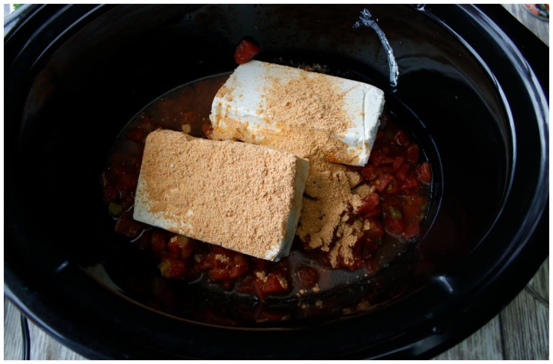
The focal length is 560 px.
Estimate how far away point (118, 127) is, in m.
0.428
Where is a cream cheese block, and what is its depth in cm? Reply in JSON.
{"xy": [221, 193], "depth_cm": 37.1}
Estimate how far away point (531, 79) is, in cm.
33.3
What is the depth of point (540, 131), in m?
0.330
